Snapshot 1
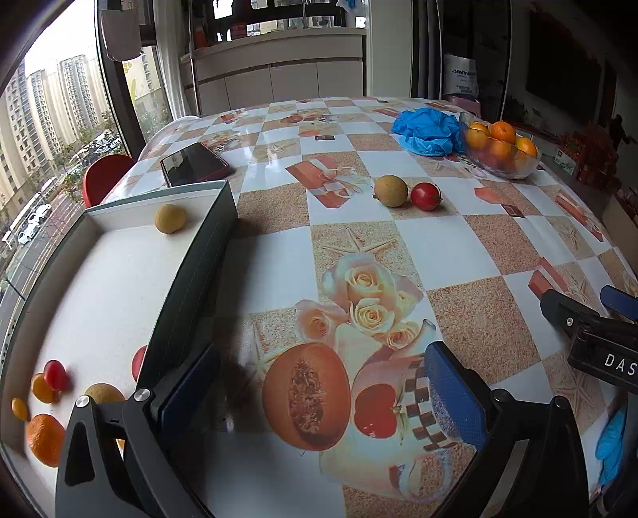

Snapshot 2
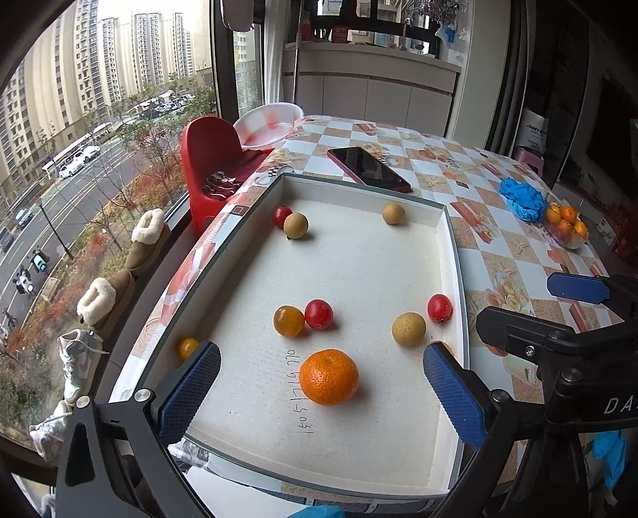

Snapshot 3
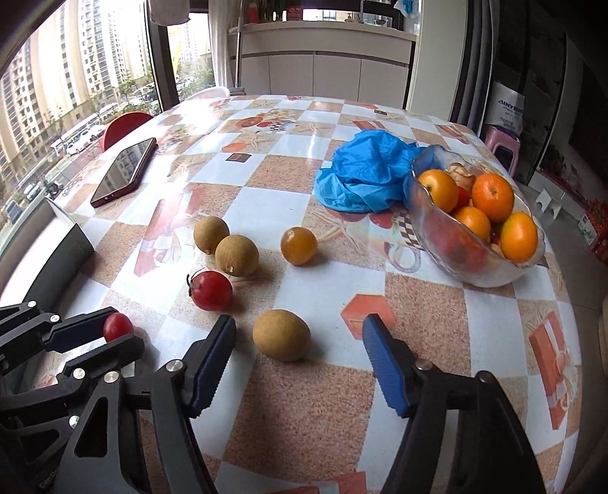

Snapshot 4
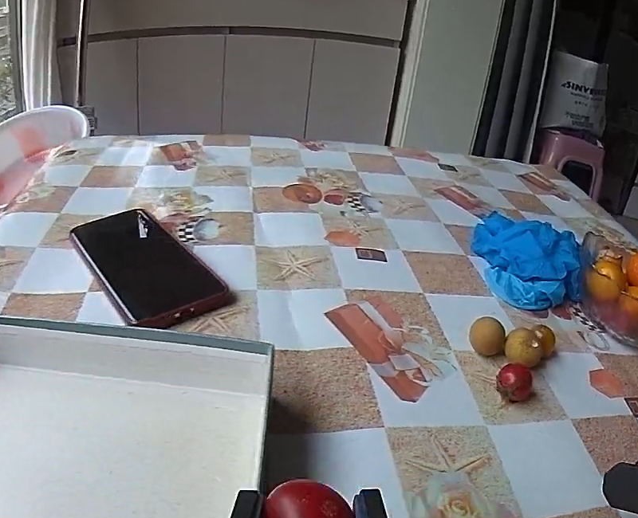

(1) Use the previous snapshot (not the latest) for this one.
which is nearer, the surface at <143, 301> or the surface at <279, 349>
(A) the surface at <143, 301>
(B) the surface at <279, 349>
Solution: (B) the surface at <279, 349>
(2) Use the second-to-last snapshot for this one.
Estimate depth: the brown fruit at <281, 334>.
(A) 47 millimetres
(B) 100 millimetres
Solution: (B) 100 millimetres
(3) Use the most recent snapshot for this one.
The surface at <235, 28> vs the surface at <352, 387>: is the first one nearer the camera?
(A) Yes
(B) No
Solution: (B) No
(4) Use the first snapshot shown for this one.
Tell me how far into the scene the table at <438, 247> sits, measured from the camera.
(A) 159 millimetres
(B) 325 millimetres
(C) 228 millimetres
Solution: (A) 159 millimetres
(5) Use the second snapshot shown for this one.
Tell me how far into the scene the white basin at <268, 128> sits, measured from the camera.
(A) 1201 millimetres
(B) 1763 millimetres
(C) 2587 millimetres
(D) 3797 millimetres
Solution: (A) 1201 millimetres
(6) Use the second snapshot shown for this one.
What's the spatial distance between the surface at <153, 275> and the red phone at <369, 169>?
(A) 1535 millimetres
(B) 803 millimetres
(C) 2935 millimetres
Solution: (B) 803 millimetres
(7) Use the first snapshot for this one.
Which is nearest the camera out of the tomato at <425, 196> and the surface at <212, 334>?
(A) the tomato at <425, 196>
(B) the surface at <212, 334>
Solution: (B) the surface at <212, 334>
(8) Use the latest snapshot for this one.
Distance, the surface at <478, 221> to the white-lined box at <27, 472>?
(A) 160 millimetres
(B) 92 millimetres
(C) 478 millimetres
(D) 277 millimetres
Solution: (C) 478 millimetres
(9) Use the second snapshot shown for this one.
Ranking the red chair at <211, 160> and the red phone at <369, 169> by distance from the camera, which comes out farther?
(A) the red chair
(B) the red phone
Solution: (A) the red chair
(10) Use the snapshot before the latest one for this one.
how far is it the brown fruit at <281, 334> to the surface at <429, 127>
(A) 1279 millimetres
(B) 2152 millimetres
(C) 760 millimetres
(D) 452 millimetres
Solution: (D) 452 millimetres
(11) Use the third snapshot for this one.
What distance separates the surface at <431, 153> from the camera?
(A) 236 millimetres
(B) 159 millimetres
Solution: (B) 159 millimetres
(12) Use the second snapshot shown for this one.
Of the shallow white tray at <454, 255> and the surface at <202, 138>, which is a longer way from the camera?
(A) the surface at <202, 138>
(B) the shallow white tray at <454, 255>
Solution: (A) the surface at <202, 138>
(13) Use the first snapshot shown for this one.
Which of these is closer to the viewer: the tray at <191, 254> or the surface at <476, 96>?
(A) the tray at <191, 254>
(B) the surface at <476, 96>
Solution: (A) the tray at <191, 254>
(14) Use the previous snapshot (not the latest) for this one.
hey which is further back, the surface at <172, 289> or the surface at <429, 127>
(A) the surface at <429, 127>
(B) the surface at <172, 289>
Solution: (A) the surface at <429, 127>
